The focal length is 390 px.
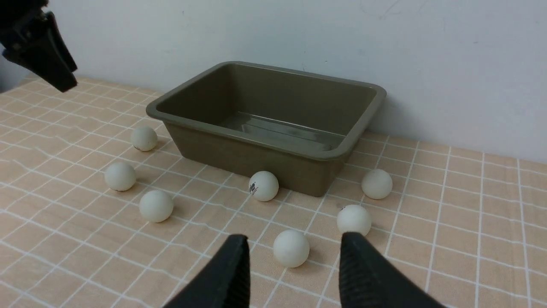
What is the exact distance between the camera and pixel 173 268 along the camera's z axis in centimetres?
43.6

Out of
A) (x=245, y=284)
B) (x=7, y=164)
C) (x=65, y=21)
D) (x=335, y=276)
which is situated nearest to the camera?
(x=245, y=284)

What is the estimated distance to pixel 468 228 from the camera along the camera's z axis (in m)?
0.479

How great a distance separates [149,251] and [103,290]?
6.3 centimetres

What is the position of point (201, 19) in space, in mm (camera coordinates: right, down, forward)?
(-143, -252, 693)

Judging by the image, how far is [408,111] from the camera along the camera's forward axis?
631 millimetres

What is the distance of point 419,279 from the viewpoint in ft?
1.369

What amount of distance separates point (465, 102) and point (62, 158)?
63.2cm

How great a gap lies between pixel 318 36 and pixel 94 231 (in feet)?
1.417

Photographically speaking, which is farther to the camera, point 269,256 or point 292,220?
point 292,220

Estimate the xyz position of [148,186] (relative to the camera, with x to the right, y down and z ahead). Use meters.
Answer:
(-0.192, 0.037, 0.558)

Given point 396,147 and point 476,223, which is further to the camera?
point 396,147

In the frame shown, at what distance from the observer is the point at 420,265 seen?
1.420 ft

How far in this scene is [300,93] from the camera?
660mm

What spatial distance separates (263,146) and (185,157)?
0.183 metres

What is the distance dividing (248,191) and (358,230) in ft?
0.559

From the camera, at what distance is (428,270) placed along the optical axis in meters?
0.427

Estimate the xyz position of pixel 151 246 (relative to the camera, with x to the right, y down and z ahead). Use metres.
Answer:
(-0.156, 0.102, 0.463)

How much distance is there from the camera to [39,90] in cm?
83.2

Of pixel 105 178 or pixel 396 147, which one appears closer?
pixel 105 178

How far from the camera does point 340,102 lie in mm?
633

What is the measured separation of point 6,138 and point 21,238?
285 mm

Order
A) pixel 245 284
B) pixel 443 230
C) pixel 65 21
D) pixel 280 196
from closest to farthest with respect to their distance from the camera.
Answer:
1. pixel 245 284
2. pixel 443 230
3. pixel 280 196
4. pixel 65 21
